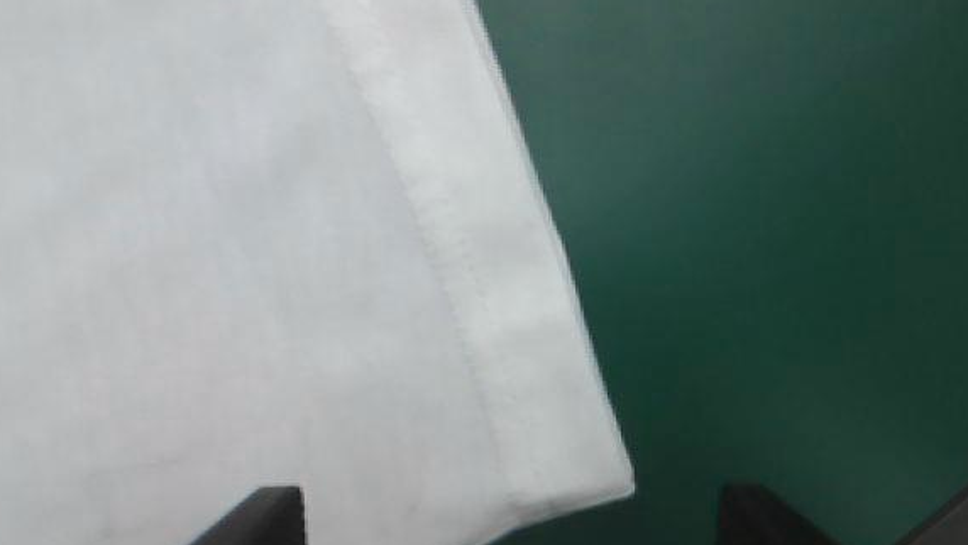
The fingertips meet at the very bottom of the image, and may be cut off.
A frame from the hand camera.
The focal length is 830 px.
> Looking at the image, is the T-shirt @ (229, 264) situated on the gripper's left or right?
Left
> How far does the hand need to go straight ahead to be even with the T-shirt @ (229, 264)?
Roughly 47 mm
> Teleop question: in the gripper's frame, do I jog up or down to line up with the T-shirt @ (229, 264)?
Up
